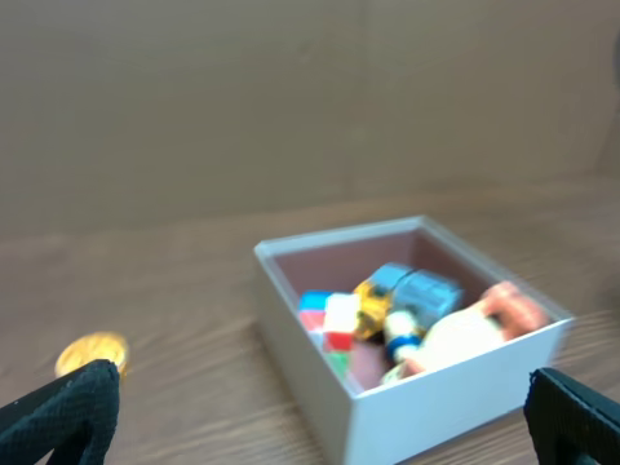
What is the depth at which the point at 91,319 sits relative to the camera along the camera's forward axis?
0.424m

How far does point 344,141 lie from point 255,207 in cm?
17.7

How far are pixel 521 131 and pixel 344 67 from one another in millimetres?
420

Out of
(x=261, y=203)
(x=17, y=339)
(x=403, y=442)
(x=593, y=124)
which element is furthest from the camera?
(x=593, y=124)

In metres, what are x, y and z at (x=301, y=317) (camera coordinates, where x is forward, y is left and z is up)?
(0.308, 0.006, -0.062)

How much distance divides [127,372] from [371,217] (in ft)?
1.410

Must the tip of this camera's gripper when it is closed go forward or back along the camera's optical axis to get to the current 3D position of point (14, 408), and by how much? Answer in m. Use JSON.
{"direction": "back", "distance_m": 0.024}

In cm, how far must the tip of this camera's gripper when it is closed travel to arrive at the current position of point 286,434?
25.5

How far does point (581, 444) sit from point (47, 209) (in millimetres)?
615

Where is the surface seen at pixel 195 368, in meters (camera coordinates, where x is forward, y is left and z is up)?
(0.373, 0.101, -0.121)

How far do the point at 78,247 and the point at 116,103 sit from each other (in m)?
0.189

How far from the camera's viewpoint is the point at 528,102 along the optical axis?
0.788 m

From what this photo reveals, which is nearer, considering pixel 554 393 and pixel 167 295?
pixel 554 393

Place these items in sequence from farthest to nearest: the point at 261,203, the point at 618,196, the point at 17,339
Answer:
the point at 618,196 → the point at 261,203 → the point at 17,339

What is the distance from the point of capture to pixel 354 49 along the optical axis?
0.609 meters

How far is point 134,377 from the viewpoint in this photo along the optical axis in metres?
0.361

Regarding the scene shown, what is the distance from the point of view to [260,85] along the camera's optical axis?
0.580 m

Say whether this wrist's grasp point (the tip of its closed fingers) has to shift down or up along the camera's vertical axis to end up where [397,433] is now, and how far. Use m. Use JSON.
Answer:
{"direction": "down", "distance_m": 0.100}

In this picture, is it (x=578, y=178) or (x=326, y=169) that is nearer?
(x=326, y=169)

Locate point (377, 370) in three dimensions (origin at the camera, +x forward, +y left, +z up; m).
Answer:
(0.381, -0.062, -0.126)

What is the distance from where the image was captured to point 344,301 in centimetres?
38.8

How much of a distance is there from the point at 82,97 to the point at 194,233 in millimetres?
215

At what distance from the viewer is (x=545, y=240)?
0.633 meters

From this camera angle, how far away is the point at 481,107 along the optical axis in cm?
74.9

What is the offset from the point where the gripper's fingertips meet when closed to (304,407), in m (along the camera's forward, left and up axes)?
(0.235, 0.007, -0.104)

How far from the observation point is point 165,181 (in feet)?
1.934

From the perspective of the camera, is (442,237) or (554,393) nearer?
(554,393)
